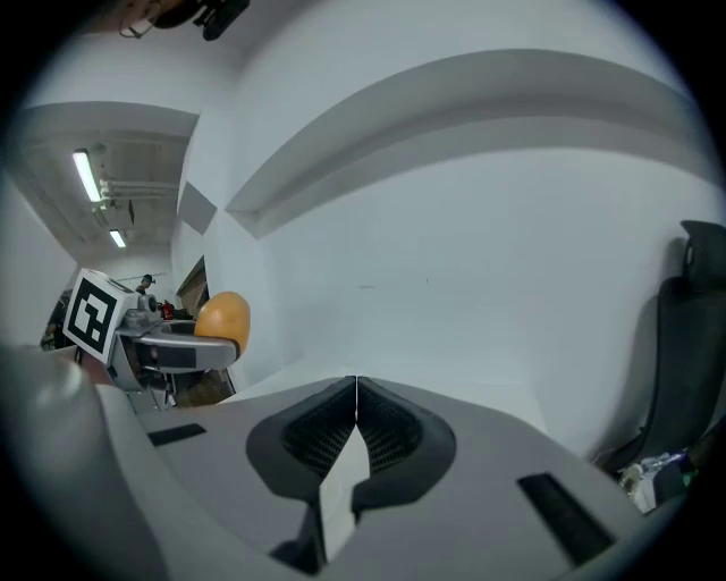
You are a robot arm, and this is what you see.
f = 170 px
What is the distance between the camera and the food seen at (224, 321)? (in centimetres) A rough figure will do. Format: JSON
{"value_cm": 15}
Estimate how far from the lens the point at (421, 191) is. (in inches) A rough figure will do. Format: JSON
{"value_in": 14}
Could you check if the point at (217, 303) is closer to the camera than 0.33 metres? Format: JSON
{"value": true}
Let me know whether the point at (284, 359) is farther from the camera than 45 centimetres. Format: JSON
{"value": true}
